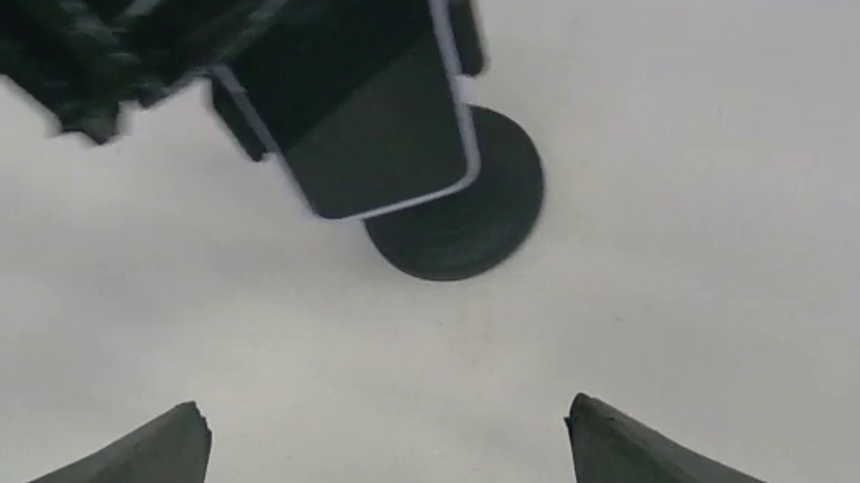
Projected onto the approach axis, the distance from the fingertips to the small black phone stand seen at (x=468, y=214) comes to 8.3 inches.
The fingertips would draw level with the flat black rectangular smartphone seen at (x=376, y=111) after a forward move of 4.8 inches.
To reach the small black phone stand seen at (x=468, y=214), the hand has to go right.
